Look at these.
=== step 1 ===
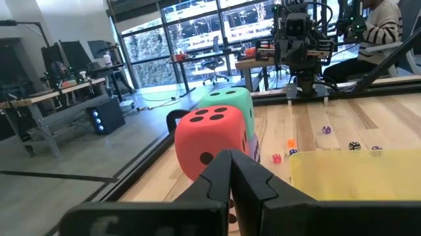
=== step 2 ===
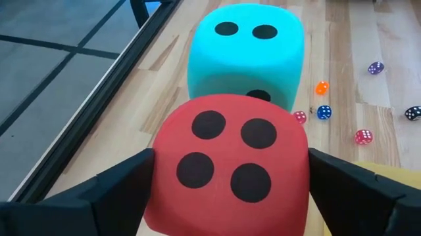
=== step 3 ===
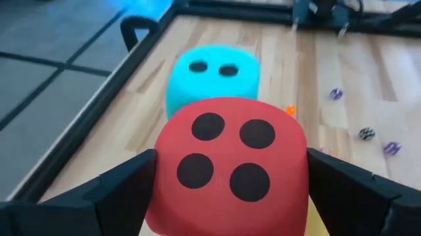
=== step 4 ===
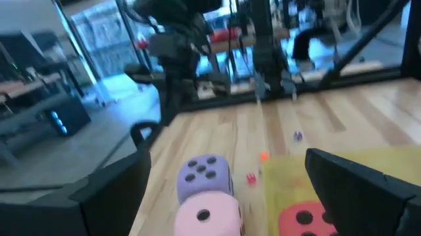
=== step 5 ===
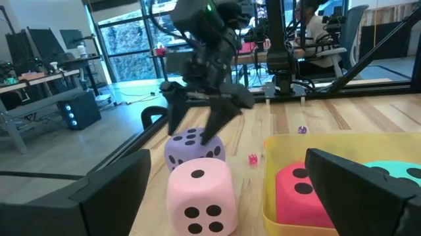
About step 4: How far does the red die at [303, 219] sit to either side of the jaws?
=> right 3.5 inches
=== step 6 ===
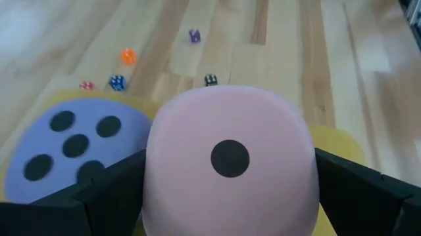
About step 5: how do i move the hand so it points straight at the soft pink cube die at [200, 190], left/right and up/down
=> left 0.9 inches, then down 4.2 inches
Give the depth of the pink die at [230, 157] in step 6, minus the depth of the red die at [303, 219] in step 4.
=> -5.3 inches
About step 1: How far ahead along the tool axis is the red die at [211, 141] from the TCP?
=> 4.7 inches
